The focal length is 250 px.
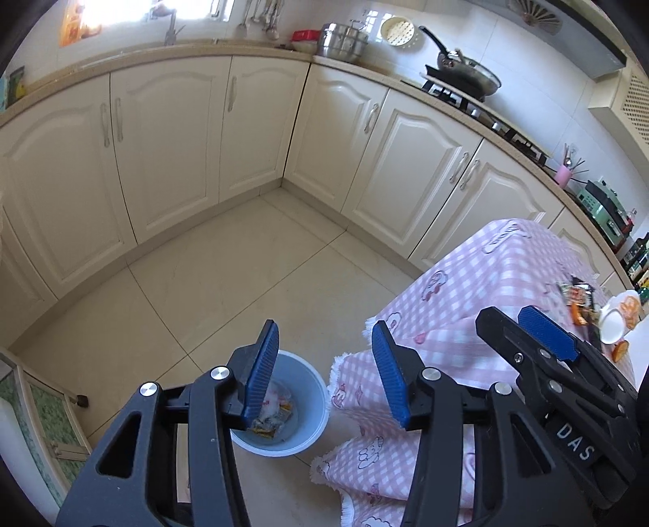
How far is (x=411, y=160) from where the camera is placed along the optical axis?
90.3 centimetres

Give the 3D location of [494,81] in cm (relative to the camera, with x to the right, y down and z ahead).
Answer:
(74.7, -80.5, 68.1)

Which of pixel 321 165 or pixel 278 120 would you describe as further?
pixel 321 165

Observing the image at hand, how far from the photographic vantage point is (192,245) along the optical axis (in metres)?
0.97

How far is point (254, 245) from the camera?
1072 mm

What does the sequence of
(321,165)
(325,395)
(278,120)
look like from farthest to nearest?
(321,165) > (278,120) > (325,395)

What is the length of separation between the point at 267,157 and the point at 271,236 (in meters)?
0.40

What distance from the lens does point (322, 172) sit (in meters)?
1.20

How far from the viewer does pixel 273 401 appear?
623 millimetres

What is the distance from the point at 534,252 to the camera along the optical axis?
24.1cm

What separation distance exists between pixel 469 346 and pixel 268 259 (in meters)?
0.93

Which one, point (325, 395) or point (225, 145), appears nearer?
point (325, 395)

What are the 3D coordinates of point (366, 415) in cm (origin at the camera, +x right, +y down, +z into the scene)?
(6.9, 25.0, 35.7)

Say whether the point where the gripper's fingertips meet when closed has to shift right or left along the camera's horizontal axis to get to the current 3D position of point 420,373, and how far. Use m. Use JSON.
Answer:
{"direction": "right", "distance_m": 0.033}

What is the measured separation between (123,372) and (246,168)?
996mm

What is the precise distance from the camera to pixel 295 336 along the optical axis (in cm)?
85.5

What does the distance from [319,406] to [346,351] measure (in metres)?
0.38

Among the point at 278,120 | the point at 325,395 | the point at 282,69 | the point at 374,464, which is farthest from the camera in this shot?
the point at 278,120

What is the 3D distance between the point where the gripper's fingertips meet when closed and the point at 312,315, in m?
0.82

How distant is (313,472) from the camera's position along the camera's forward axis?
0.46 metres

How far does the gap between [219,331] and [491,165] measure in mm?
1126

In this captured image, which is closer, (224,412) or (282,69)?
(224,412)

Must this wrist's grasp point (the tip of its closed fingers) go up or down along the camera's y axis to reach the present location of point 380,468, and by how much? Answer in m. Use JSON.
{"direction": "down", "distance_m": 0.284}

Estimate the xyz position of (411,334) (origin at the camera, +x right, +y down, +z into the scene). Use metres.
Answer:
(0.138, 0.113, 0.375)

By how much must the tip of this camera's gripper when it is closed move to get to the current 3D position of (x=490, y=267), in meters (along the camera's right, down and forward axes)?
(0.204, -0.030, 0.129)

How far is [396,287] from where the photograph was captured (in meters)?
1.14

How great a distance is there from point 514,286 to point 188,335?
34.16 inches
